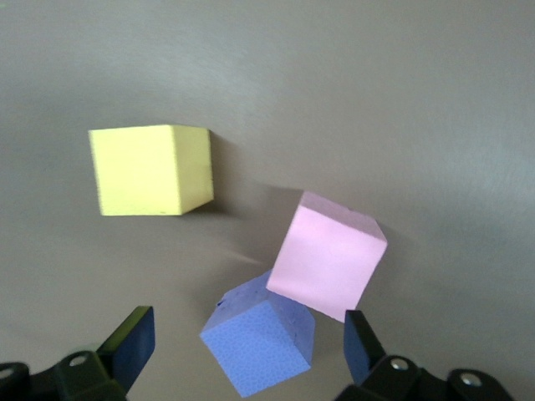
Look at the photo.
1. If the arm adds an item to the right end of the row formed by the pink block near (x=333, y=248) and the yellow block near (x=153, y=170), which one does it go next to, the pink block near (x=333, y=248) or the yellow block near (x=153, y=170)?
the pink block
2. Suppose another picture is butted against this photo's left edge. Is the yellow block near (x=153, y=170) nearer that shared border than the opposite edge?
yes
